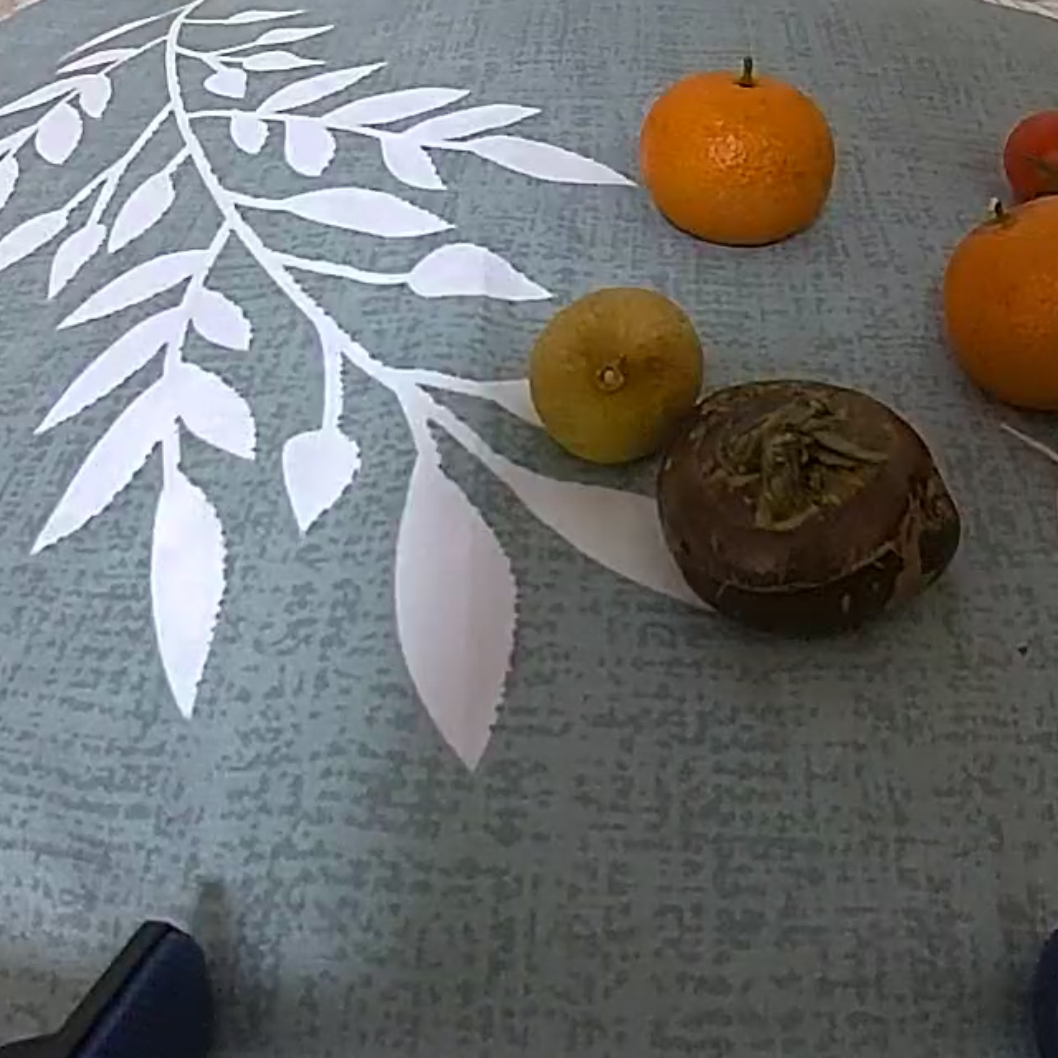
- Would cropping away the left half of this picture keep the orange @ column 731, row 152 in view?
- yes
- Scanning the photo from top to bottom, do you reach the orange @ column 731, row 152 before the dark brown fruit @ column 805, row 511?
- yes
